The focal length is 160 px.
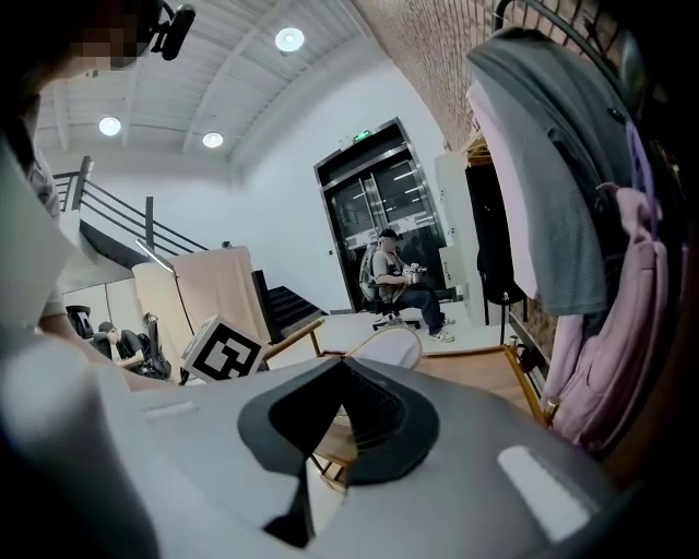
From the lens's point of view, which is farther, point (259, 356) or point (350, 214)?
point (350, 214)

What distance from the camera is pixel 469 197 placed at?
127.2 centimetres

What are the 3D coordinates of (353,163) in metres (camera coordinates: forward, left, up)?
(2.848, -0.163, 2.216)

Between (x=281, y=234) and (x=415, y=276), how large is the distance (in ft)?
10.87

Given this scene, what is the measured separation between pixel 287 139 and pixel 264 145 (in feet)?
2.92

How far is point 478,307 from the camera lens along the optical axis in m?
1.40

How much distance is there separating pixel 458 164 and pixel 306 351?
9.780 feet

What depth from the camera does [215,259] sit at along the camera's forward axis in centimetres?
223.2

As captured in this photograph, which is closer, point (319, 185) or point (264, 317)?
point (264, 317)

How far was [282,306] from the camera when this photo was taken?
3348 mm

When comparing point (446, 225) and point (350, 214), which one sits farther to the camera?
point (350, 214)

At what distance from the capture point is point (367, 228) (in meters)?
3.04

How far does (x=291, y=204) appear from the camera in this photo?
3496mm

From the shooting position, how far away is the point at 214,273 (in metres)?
2.20

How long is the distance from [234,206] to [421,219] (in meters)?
4.82

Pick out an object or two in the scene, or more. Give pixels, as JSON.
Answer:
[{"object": "slipper", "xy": [392, 348]}]

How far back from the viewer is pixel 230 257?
2428 millimetres

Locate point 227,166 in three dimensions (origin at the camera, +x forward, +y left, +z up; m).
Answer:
(3.933, 3.682, 3.449)
